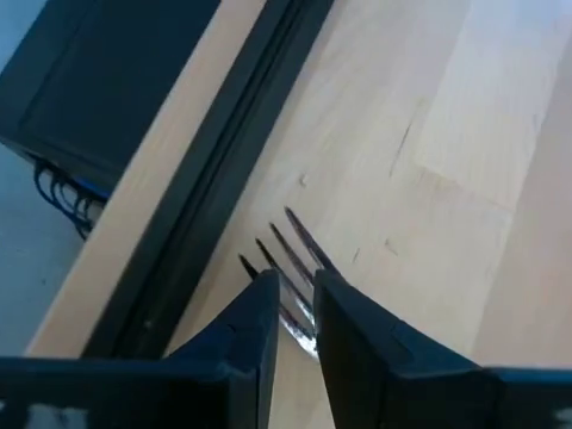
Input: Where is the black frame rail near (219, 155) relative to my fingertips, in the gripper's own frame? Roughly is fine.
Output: Shift 2 centimeters left, 3 centimeters up and 2 centimeters forward.
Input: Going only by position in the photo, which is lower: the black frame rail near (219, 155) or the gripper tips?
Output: The gripper tips are lower in the photo.
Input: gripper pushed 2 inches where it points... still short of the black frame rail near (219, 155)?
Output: no
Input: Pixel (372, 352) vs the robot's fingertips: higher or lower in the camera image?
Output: Pixel (372, 352) is lower in the camera image.
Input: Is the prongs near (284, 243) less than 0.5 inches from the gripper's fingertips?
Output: no
